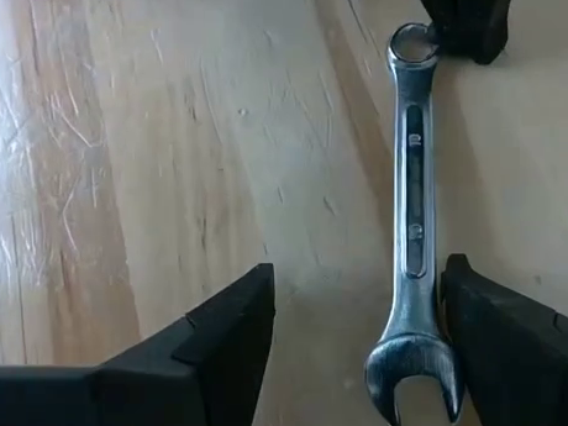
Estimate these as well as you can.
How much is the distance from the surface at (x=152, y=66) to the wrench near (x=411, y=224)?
3.6 in

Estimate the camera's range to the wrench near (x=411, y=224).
3.8 in

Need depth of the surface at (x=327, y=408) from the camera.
3.8 in

